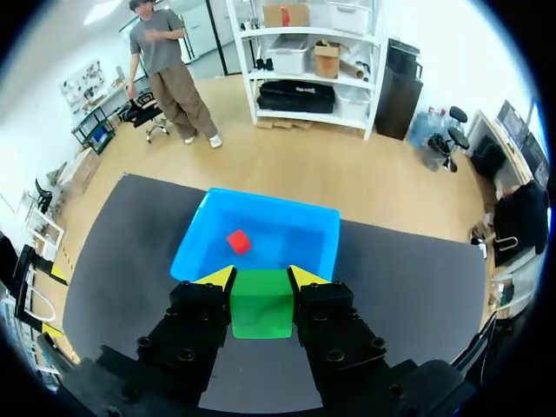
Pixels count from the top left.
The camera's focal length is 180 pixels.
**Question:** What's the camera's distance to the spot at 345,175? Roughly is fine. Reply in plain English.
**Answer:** Roughly 127 cm from the viewpoint.

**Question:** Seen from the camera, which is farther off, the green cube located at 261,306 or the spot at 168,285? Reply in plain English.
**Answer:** The farther one is the spot at 168,285.

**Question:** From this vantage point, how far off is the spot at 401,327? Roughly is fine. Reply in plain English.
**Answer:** 20 cm from the camera.

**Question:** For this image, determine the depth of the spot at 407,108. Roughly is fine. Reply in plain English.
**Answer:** Roughly 110 cm from the viewpoint.

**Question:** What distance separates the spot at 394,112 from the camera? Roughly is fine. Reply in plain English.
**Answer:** Depth: 120 cm.

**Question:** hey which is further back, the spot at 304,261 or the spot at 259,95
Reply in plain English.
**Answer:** Looks like the spot at 259,95.

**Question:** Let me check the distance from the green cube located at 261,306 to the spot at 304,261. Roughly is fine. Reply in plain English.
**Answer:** Looks like 23 cm.

